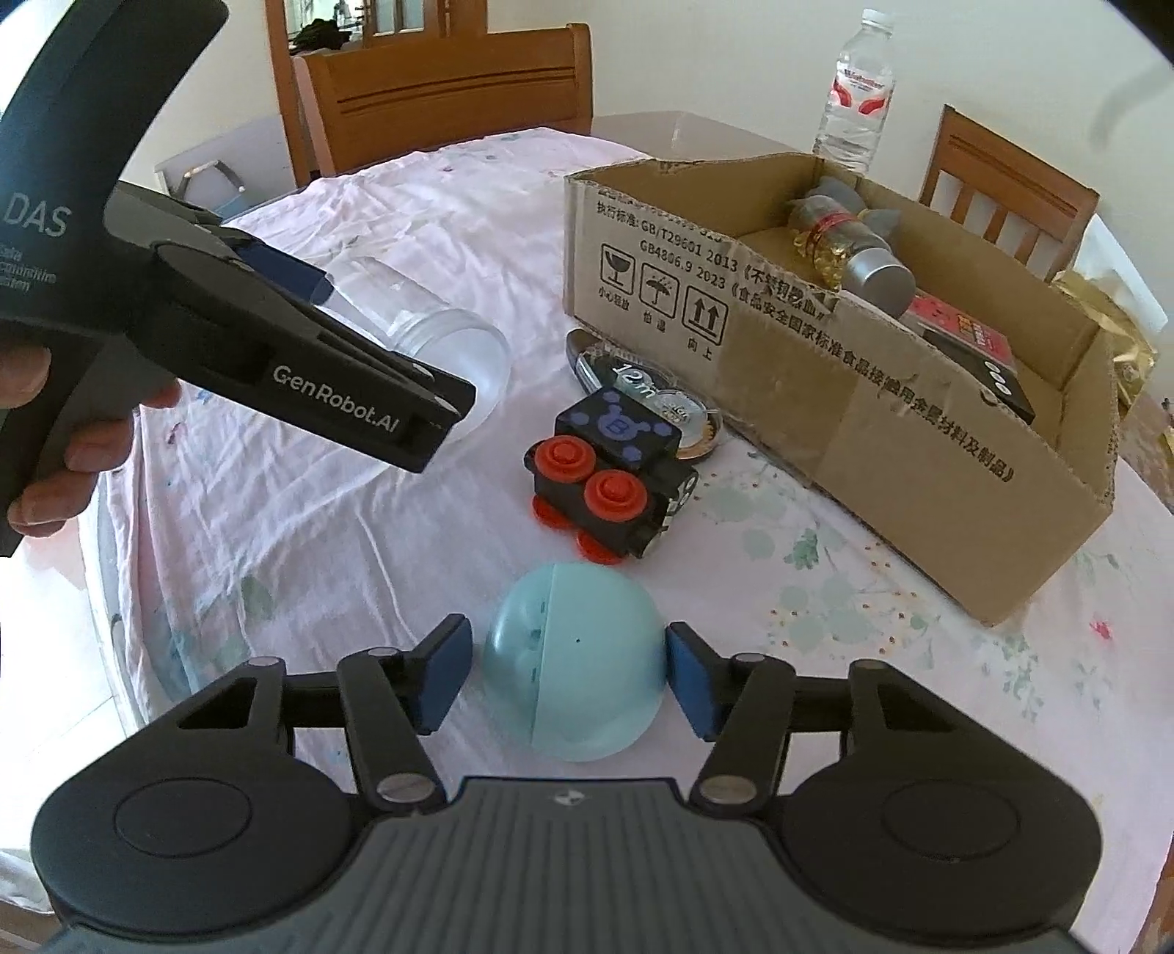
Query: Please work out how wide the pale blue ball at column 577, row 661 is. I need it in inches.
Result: 1.7 inches
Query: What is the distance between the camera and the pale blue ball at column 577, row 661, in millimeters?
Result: 121 millimeters
